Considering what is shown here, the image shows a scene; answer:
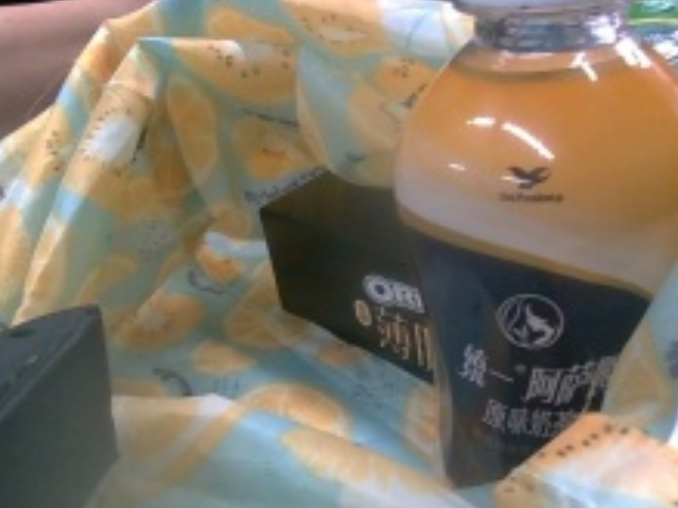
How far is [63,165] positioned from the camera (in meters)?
0.225

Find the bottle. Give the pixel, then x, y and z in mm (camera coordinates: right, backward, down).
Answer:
(549, 178), at (34, -106, -12)

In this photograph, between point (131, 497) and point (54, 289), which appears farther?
point (54, 289)

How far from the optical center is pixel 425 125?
12.4 centimetres

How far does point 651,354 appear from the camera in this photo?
10.9 centimetres

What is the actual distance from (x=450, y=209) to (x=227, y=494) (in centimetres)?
5.9

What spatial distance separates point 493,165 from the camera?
0.110m

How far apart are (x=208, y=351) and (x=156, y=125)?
3.99 inches

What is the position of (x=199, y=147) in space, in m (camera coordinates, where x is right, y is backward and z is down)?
(-0.051, -0.253, -0.039)

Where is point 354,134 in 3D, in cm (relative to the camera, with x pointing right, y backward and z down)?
(0.5, -21.9, -3.8)

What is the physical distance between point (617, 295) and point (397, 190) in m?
0.045

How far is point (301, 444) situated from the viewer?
0.092m

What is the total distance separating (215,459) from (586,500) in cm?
5.2

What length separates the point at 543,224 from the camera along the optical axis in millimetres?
108

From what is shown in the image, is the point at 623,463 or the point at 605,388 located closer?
the point at 623,463

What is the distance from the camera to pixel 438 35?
0.185 m

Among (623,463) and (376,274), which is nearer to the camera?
(623,463)

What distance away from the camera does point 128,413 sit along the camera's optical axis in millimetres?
86
